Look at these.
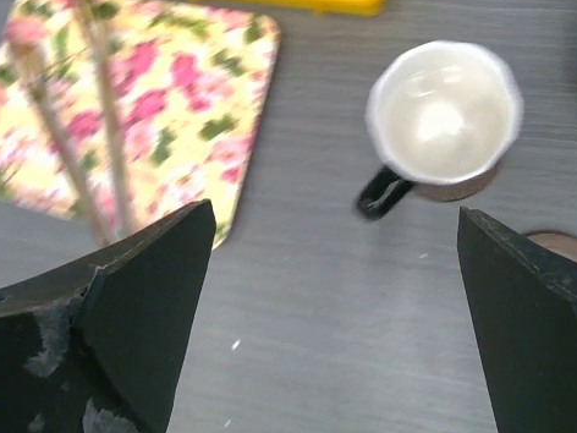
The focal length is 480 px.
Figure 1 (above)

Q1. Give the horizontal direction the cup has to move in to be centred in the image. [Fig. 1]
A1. left

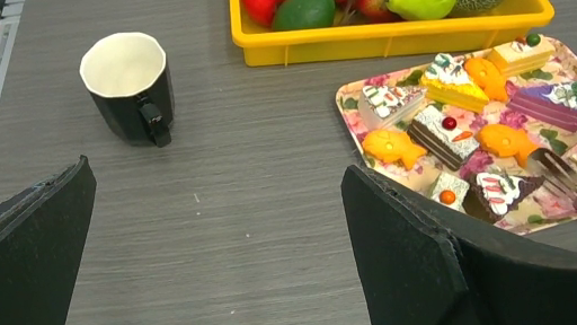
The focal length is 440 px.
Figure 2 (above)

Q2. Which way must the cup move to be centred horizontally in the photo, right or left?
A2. right

